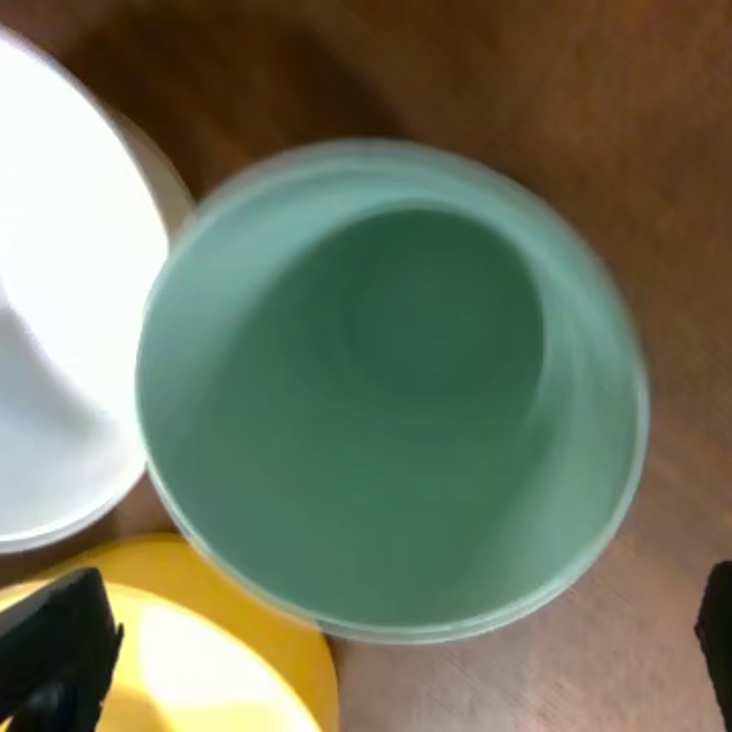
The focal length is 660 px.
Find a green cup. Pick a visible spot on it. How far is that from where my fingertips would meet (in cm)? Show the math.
Where the fingertips would meet: at (408, 601), depth ~ 9.5 cm
Green cup: at (393, 379), depth ~ 18.1 cm
Forward = object depth - fingertip depth = 18.1 - 9.5 = 8.6 cm
Right of the fingertips ~ -0.5 cm
Down from the fingertips ~ -3.1 cm
Distance = sqrt(forward**2 + right**2 + down**2) = sqrt(8.6**2 + (-0.5)**2 + (-3.1)**2) = 9.2 cm
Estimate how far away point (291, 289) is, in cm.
15.8
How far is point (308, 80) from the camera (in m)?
0.17
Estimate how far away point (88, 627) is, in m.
0.09
